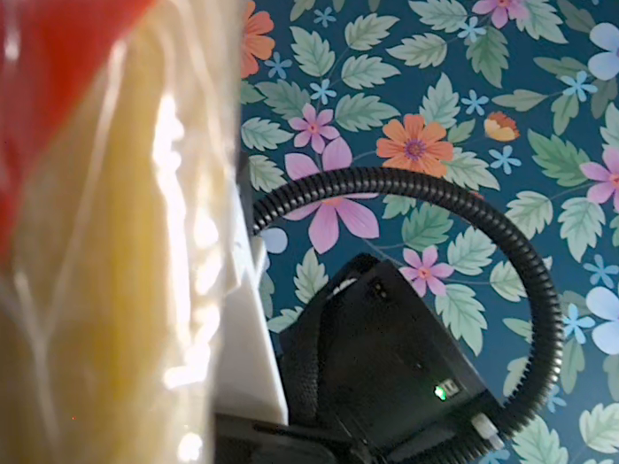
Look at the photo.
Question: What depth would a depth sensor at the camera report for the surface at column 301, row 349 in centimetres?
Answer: 27.9 centimetres

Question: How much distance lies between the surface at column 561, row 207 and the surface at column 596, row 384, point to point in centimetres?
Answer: 18.8 centimetres

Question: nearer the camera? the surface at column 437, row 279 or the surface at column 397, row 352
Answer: The surface at column 397, row 352

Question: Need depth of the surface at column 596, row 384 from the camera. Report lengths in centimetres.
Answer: 87.2 centimetres

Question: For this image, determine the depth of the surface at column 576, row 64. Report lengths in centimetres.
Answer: 89.4 centimetres

